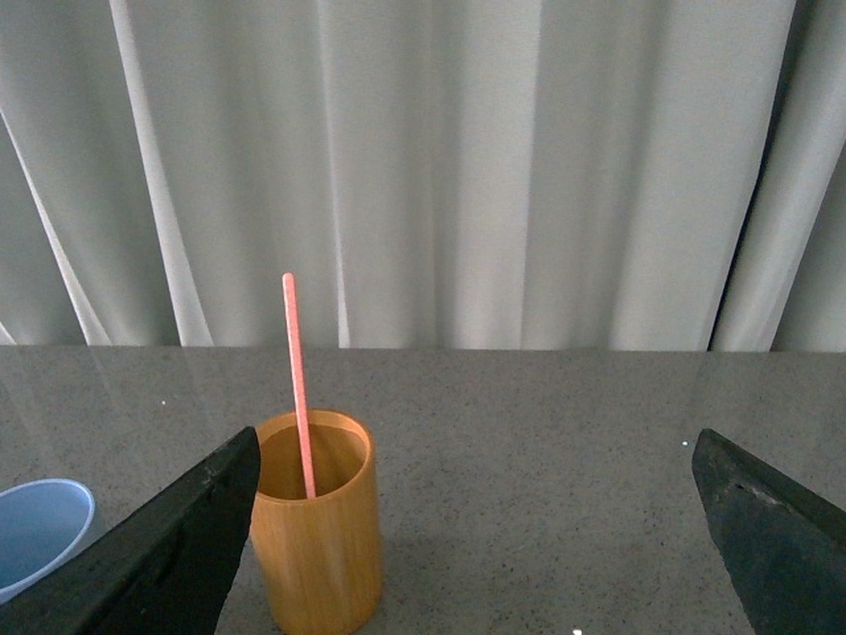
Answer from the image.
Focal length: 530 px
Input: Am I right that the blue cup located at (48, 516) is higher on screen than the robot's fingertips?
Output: No.
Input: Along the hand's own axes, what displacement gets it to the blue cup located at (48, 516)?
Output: Go 248 mm left, 203 mm down and 150 mm forward.
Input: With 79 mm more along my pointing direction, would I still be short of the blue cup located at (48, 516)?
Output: yes
